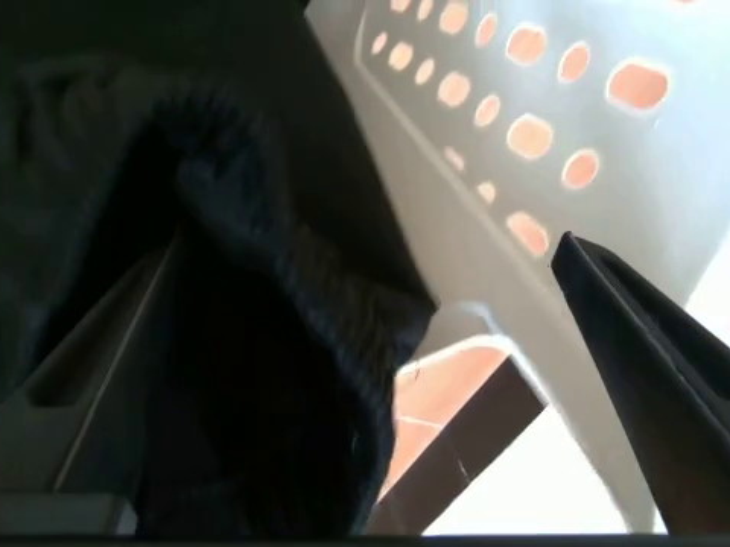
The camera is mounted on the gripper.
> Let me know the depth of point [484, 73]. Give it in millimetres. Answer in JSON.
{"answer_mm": 247}
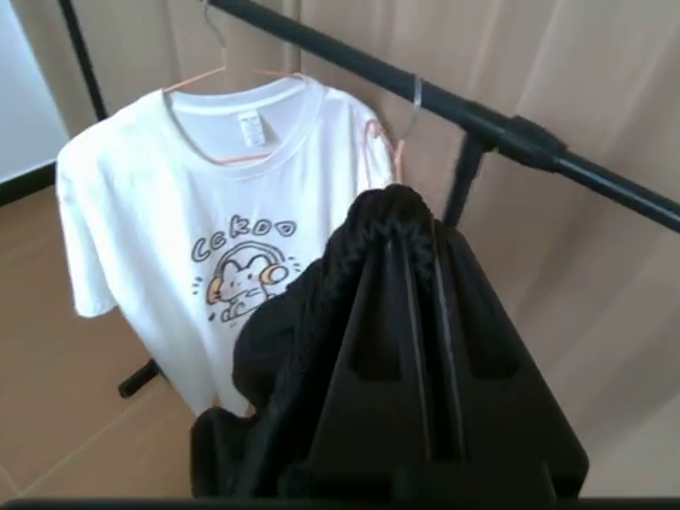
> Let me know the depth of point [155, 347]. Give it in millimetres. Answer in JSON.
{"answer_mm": 810}
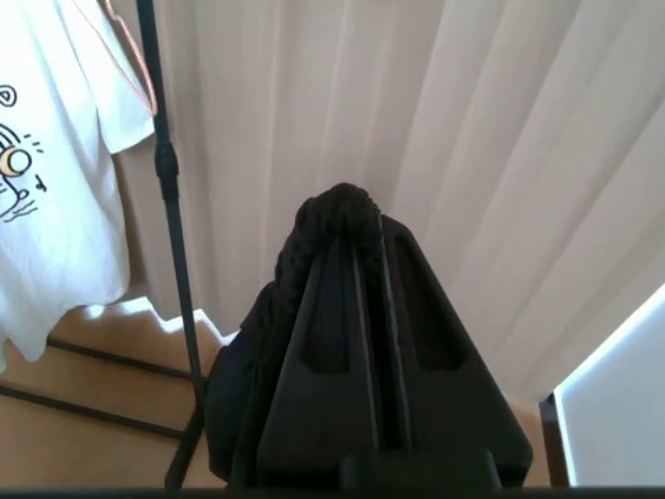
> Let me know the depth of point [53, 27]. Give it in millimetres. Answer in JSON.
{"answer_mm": 657}
